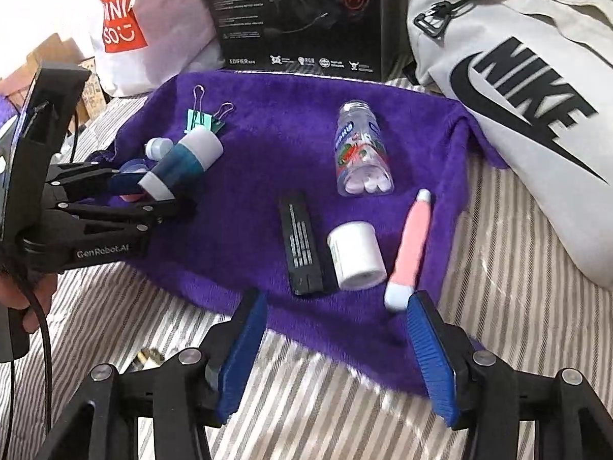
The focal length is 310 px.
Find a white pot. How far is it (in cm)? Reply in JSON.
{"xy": [357, 255], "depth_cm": 16.9}
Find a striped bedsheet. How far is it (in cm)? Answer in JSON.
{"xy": [331, 430], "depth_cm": 14.2}
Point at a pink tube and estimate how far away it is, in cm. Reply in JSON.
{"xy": [410, 247], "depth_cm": 18.5}
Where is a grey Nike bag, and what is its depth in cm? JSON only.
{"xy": [560, 74], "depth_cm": 13.7}
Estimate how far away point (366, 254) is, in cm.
17.0
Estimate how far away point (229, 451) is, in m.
0.136
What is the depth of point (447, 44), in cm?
21.6
